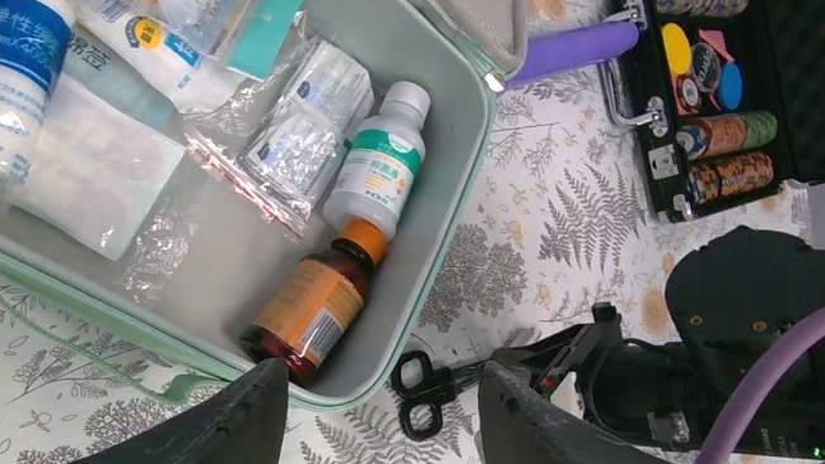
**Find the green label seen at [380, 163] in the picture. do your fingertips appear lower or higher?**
Lower

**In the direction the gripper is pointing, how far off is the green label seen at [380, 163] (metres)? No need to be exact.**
About 0.18 metres

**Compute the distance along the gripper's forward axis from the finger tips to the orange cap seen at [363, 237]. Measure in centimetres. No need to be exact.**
About 15 centimetres

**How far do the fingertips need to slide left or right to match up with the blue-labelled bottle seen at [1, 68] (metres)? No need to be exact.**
Left by 0.16 metres

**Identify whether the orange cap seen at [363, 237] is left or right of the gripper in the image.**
Left

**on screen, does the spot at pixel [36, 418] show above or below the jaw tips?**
Below

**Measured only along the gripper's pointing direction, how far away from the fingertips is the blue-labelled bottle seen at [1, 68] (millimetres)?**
About 134 millimetres

